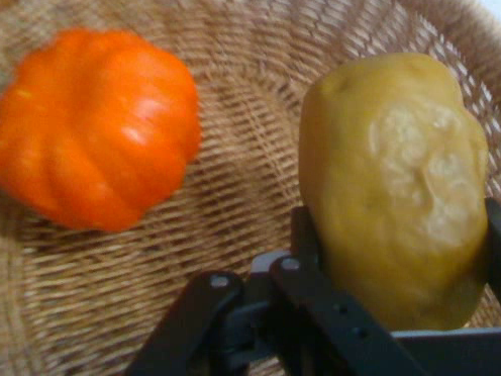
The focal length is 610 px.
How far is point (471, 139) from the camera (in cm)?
16.5
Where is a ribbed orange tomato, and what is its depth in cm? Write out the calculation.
Location: (95, 135)
Edge pixels: (48, 218), (144, 39)
Size in pixels = √((144 - 48)² + (218 - 39)²) = 203 px
Physical size ≈ 8.0 cm
Depth = focal length × physical size / size in pixels = 610 × 8.0 / 203 = 24.0 cm
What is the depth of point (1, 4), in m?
0.259
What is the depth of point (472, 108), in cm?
27.8
